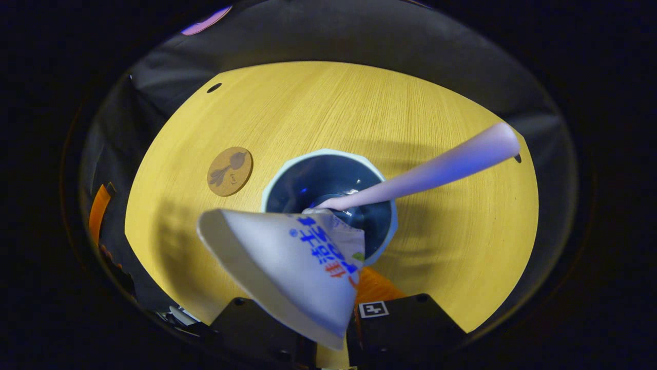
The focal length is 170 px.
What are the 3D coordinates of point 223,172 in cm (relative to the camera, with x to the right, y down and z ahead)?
(-15.4, -2.8, 20.5)

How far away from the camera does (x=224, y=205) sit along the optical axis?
0.191 meters

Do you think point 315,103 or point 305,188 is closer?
point 305,188

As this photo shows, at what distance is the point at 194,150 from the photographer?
232mm

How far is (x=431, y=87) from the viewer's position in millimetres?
243

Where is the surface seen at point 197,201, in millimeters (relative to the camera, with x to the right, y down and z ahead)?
(-205, 20, 197)

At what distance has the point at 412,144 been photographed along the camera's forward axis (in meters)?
0.194

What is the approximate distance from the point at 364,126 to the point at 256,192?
17.5 cm

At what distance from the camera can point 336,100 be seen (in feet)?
0.771

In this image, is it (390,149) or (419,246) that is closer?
(419,246)

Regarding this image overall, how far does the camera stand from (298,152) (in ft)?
0.678

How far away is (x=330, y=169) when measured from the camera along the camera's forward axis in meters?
0.106

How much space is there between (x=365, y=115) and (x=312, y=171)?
171mm

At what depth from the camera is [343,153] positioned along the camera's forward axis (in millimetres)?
88

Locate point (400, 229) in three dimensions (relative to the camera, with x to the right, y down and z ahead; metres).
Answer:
(0.077, 0.049, 0.162)

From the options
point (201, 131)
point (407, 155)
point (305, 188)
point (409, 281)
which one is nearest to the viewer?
point (305, 188)

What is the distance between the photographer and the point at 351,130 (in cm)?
21.2

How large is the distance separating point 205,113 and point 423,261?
0.514 meters

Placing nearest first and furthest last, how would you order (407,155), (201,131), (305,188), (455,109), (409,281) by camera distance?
(305,188) < (409,281) < (407,155) < (455,109) < (201,131)

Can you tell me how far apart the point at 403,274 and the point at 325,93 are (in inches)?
12.72

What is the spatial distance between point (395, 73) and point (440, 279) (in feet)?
1.449

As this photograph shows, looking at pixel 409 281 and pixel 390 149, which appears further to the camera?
pixel 390 149

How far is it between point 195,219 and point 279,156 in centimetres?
17.4
